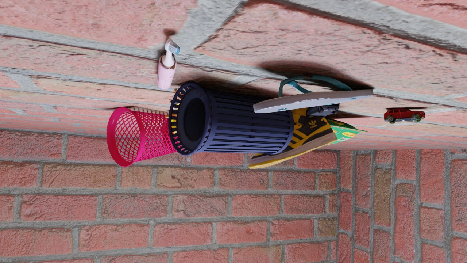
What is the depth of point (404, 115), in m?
0.804
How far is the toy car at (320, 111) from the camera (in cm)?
77.0
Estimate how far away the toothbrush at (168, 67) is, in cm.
48.9
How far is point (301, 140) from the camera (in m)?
0.807
